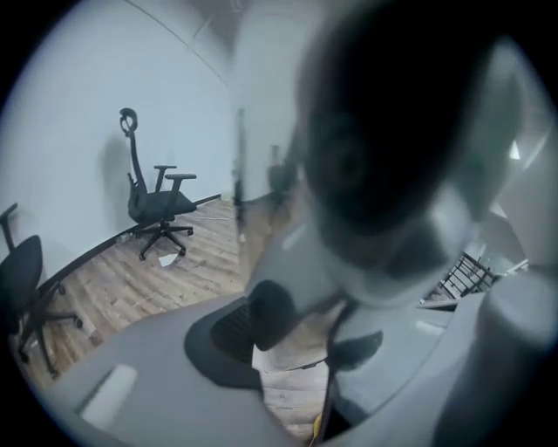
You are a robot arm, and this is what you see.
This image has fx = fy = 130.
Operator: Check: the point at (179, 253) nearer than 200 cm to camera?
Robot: yes
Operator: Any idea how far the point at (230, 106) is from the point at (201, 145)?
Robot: Somewhere around 105 cm.
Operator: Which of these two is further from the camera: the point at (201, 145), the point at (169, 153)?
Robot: The point at (201, 145) is the more distant one.
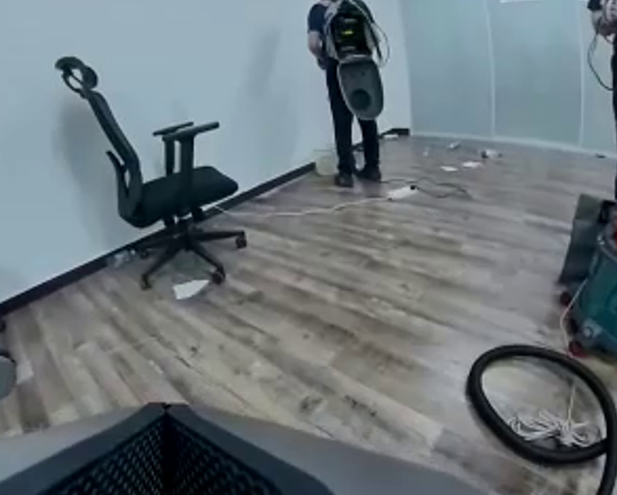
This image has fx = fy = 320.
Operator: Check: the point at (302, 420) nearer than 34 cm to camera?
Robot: no
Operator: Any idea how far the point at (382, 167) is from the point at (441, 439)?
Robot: Somewhere around 269 cm.
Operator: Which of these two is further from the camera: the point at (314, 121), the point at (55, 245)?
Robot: The point at (314, 121) is the more distant one.
